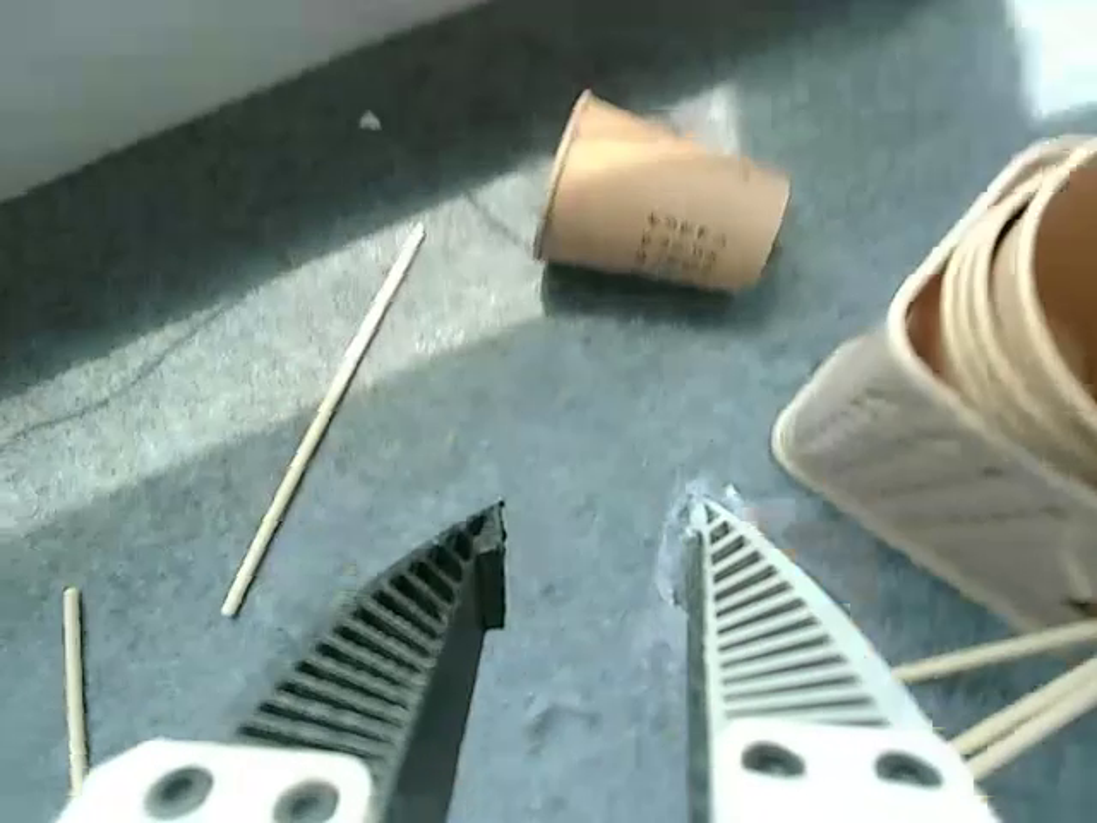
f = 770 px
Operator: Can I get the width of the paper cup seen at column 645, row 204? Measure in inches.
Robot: 2.3 in
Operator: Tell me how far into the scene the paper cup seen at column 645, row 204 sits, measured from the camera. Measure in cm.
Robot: 28.9 cm
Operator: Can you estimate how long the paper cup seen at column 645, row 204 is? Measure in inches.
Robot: 3.4 in
